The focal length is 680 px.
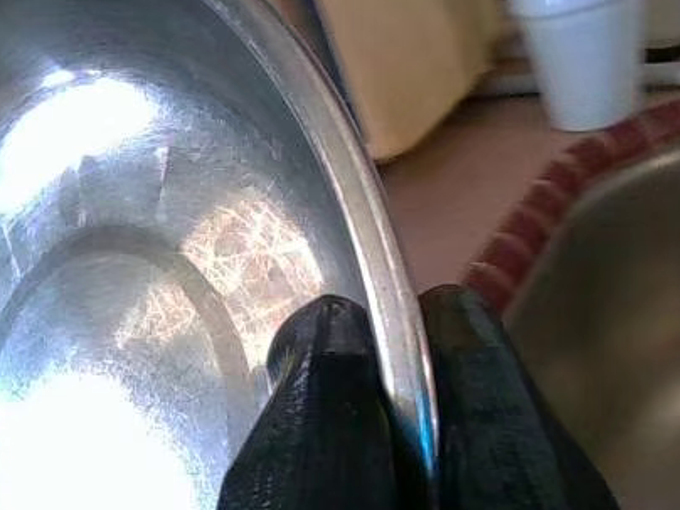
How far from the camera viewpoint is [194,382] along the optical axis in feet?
0.42

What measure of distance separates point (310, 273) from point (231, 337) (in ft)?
0.08

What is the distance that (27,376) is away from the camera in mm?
157

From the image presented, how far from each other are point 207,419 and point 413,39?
20.9cm

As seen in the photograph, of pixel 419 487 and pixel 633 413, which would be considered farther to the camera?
pixel 633 413

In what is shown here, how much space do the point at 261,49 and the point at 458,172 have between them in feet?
0.77

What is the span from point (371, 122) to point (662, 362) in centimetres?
16.9

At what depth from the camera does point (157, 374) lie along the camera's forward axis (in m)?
0.13

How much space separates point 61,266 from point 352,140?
103mm

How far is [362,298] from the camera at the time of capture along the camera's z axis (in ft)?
0.24

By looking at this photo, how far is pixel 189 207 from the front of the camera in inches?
5.18

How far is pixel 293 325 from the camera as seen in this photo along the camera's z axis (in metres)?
0.08

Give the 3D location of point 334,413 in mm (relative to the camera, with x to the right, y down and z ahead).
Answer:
(-1, 15, 65)

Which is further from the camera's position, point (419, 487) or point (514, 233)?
point (514, 233)

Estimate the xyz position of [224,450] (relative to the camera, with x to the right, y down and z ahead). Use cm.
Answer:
(-2.1, 3.5, 12.0)

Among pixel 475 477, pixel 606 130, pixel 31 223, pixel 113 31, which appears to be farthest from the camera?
pixel 606 130

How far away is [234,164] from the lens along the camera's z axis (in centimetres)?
12.3

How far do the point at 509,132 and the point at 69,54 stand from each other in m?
0.23

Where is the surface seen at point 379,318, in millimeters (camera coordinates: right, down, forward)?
(4, 7, 70)

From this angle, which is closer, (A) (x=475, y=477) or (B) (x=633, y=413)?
(A) (x=475, y=477)

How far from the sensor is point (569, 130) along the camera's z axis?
299 millimetres

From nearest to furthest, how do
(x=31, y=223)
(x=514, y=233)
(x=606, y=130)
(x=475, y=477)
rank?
(x=475, y=477), (x=31, y=223), (x=514, y=233), (x=606, y=130)

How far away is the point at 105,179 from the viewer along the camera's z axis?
14.5 cm
